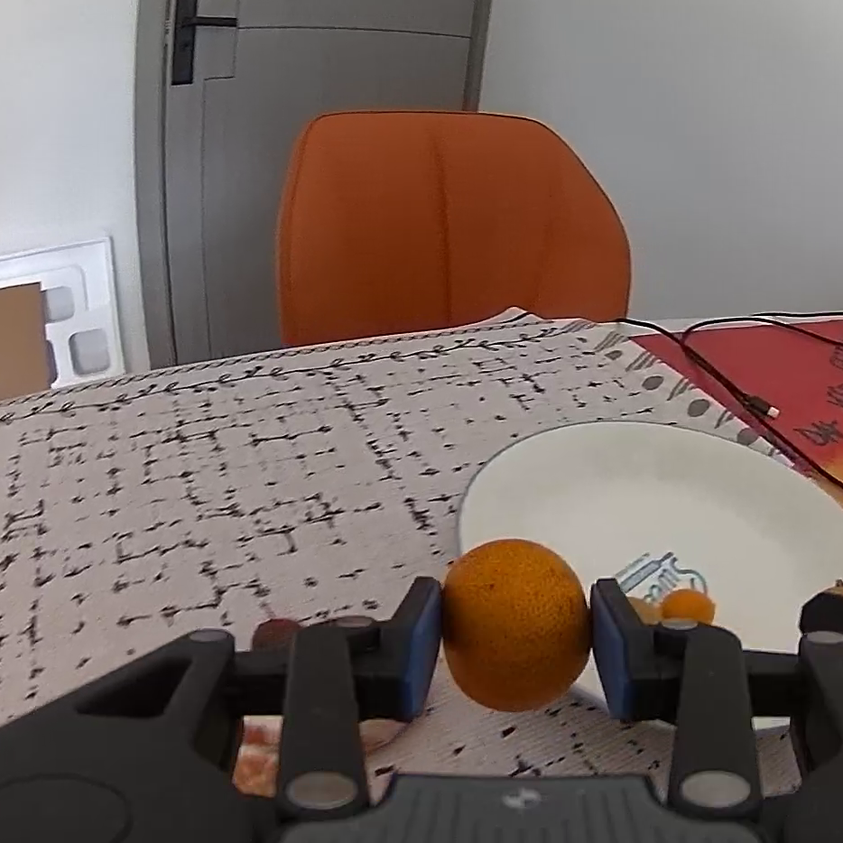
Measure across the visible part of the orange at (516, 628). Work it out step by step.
Actual size ~ 4.0 cm
Endpoints: (516, 539), (516, 710)
Size in the image = 710 - 539 = 171 px
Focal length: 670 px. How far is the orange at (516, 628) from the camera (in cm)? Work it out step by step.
Depth = focal length * actual size / size in the image = 670 * 4.0 / 171 = 15.7 cm
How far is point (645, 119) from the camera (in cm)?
116.7
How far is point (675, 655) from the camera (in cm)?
10.4
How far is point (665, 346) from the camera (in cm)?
59.1
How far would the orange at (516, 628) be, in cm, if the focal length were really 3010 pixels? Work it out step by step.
Depth = focal length * actual size / size in the image = 3010 * 4.0 / 171 = 70.4 cm
